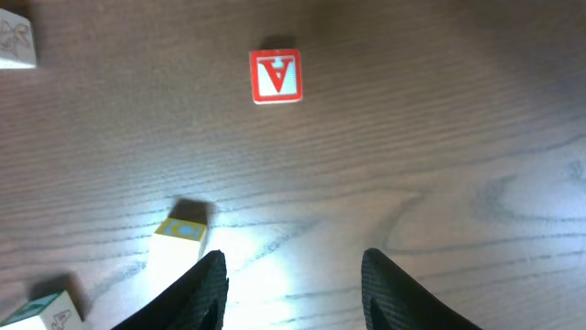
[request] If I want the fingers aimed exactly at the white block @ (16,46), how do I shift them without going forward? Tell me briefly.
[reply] 6.4 in left and 2.4 in up.
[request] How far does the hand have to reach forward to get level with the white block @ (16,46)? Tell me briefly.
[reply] Estimated 4.6 in.
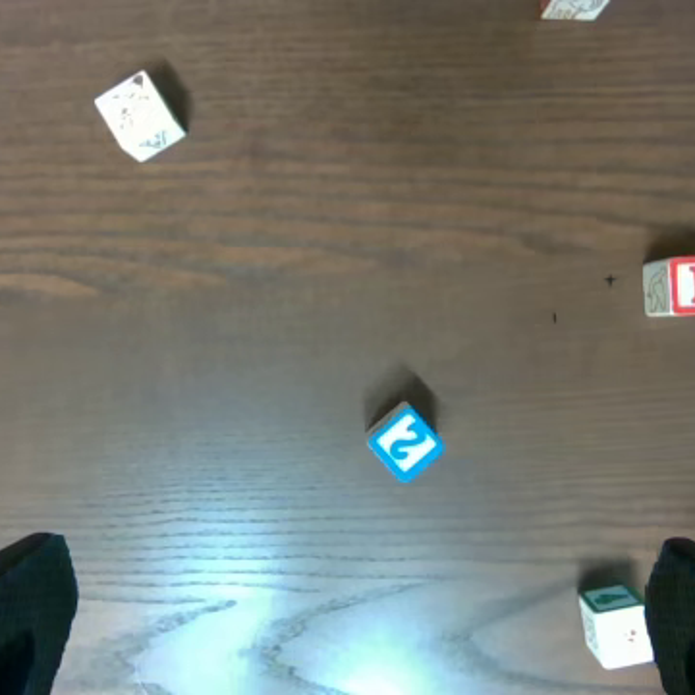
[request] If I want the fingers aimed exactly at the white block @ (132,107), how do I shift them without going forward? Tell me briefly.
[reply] 4.5 in left and 1.7 in up.
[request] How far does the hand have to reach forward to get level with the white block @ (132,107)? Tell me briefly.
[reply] Estimated 10.6 in.
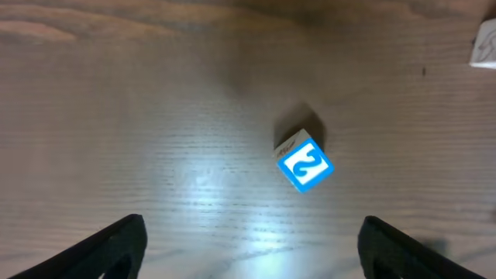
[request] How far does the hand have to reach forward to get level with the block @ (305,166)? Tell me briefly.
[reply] Estimated 3.0 in.
